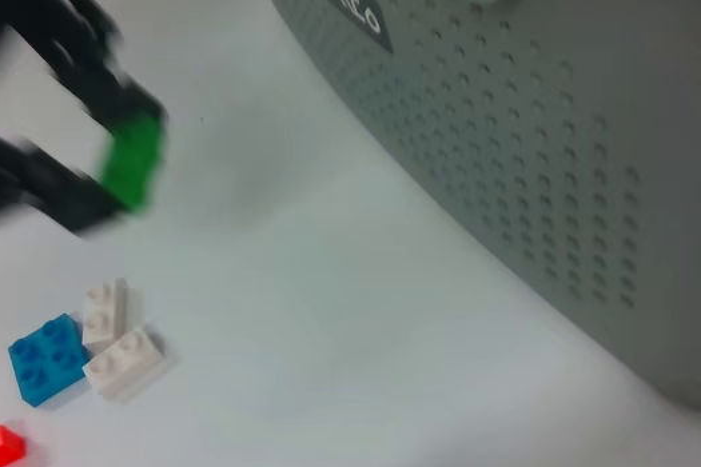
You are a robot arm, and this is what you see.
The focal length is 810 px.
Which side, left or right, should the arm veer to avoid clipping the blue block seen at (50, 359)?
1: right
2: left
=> 1
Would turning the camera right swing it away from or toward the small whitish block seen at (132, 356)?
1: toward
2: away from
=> 2
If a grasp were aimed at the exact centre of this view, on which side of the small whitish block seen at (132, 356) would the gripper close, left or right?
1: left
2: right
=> 2
